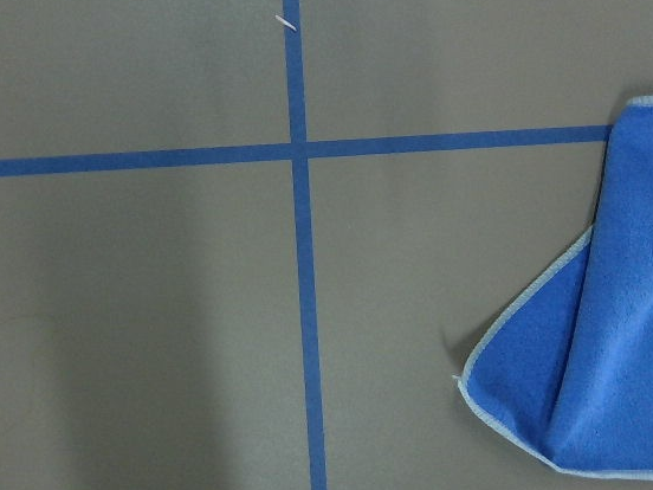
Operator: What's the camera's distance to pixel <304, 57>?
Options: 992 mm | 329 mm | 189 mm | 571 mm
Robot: 329 mm
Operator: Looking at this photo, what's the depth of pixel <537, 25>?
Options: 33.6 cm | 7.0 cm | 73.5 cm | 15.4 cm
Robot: 33.6 cm
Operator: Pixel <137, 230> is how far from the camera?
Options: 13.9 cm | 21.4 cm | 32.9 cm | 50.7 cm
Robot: 32.9 cm
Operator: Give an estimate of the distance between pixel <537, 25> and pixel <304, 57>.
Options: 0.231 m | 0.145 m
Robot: 0.145 m
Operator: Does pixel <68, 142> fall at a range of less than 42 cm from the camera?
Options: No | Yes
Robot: Yes
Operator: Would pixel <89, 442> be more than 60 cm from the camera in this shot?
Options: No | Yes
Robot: No
